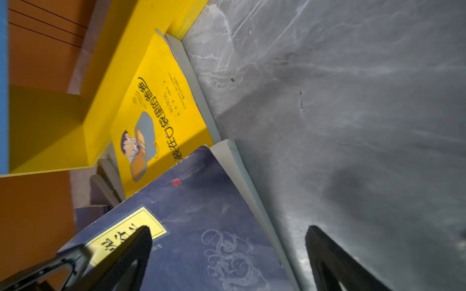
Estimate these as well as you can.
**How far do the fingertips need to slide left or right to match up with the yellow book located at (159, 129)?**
Left: 8.4 centimeters.

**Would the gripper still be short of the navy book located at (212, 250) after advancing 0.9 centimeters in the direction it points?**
Yes.

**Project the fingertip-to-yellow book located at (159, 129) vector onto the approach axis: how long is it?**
Approximately 13.2 centimeters.

